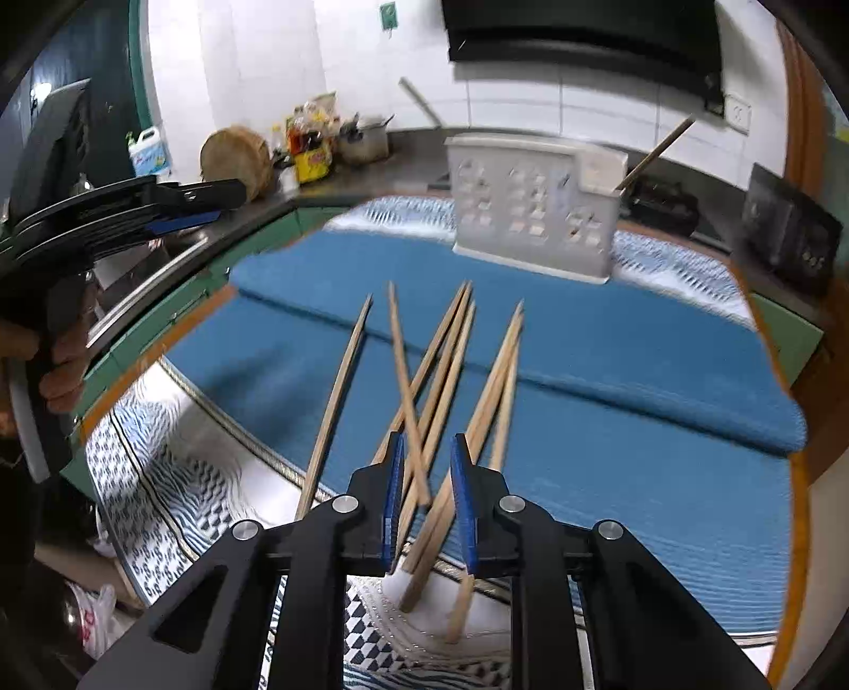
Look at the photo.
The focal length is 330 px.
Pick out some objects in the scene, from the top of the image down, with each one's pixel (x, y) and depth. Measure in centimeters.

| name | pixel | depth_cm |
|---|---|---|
| metal pot | [361, 141] | 95.3 |
| gray plastic basket | [549, 205] | 28.7 |
| blue cloth | [619, 344] | 24.7 |
| wooden chopstick | [429, 355] | 25.7 |
| blue cloth | [305, 417] | 24.0 |
| wooden chopstick | [414, 456] | 19.5 |
| wooden chopstick | [318, 458] | 20.5 |
| wooden chopstick | [409, 505] | 17.8 |
| wooden chopstick | [424, 552] | 15.9 |
| wooden chopstick | [458, 616] | 13.0 |

